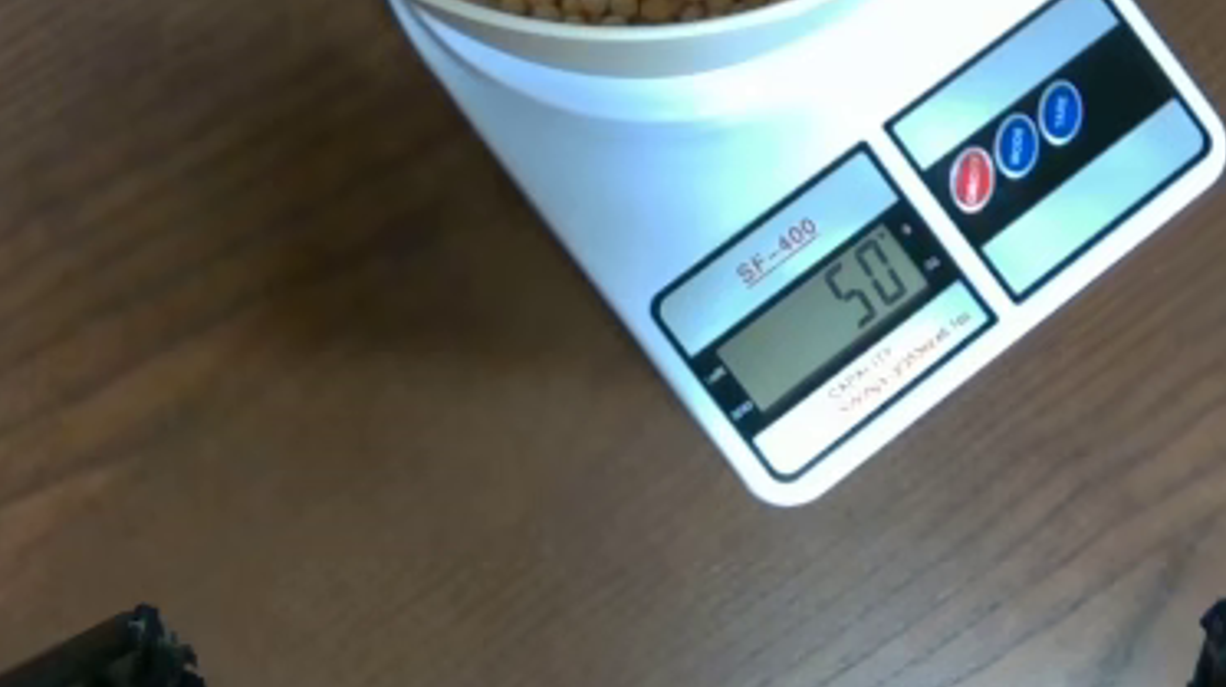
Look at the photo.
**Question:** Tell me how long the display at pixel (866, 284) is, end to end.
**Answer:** Somewhere around 51 mm.

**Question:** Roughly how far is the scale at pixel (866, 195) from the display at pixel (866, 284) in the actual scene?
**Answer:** That's roughly 22 mm.

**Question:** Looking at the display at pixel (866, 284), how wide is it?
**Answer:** roughly 19 mm

